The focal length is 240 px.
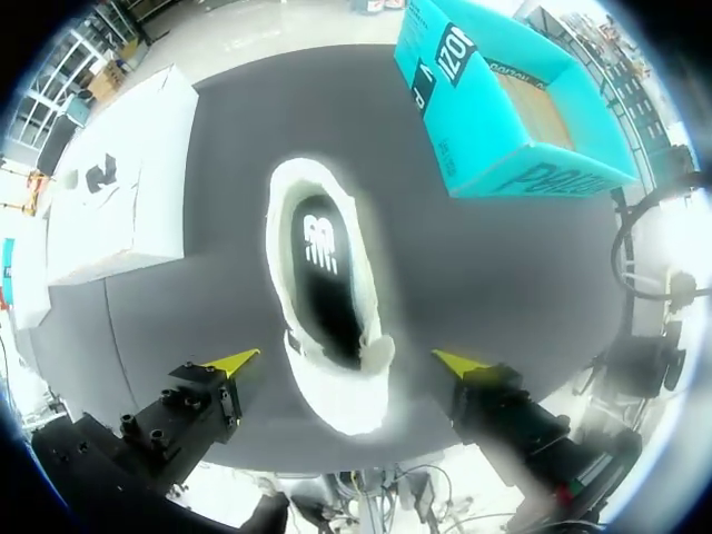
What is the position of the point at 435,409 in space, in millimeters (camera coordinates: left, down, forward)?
(-122, 200, 272)

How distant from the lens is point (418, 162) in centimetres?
27.3

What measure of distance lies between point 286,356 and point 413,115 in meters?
0.37

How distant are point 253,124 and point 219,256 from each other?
0.19 m

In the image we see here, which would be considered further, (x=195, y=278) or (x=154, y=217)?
(x=195, y=278)

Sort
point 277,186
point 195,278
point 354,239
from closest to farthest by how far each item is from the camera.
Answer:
point 277,186 → point 354,239 → point 195,278

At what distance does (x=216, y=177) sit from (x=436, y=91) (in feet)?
0.99

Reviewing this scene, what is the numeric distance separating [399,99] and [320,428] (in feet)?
1.57

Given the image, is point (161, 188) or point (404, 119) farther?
point (404, 119)

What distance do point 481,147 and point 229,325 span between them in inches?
13.56

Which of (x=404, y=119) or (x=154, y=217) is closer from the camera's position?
(x=154, y=217)

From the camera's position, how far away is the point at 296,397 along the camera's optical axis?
10.46 inches

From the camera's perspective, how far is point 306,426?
266 millimetres

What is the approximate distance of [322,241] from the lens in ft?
0.75

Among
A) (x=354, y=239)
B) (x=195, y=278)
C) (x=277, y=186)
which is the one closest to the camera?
(x=277, y=186)

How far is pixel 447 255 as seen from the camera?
0.897ft

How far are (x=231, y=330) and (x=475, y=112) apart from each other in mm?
364

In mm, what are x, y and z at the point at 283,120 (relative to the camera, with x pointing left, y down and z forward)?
(90, -202, 267)

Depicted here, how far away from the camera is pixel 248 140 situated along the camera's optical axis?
10.46 inches

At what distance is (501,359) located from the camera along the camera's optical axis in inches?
10.86

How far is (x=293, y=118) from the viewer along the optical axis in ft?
0.88

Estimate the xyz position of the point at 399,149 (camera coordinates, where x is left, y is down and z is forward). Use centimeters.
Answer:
(-6.6, -15.4, 27.3)

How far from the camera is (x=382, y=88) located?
0.27 meters
